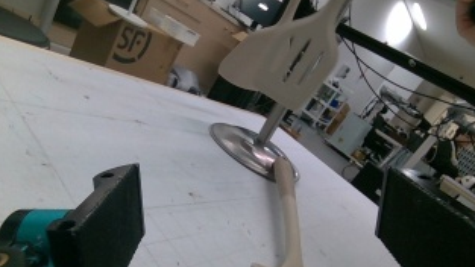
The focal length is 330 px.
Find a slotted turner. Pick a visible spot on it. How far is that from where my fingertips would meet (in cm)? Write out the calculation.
Where the fingertips would meet: pixel (257, 191), depth ≈ 11.4 cm
Slotted turner: pixel (281, 62), depth ≈ 40.0 cm
Forward = object depth - fingertip depth = 40.0 - 11.4 = 28.6 cm
Right of the fingertips ≈ 5.4 cm
Down from the fingertips ≈ -13.7 cm
Straight-line distance = sqrt(forward^2 + right^2 + down^2) = sqrt(28.6^2 + 5.4^2 + (-13.7)^2) = 32.2 cm
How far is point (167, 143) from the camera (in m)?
0.346
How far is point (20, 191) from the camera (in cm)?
18.1
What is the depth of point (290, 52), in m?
0.393
